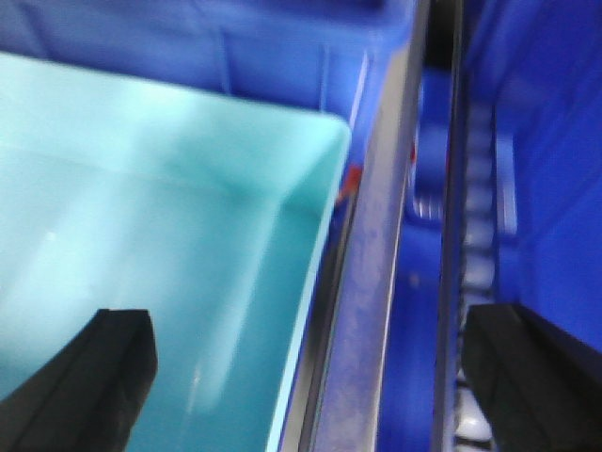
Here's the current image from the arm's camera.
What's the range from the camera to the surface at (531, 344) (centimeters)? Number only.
9.5

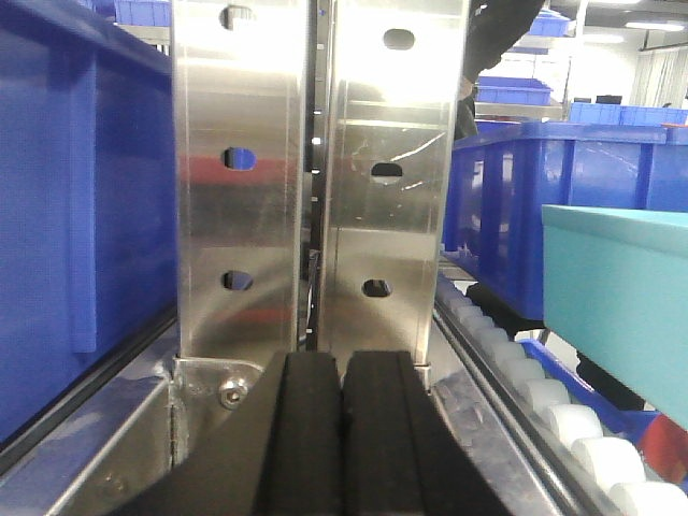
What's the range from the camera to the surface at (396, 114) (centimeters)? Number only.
20.3

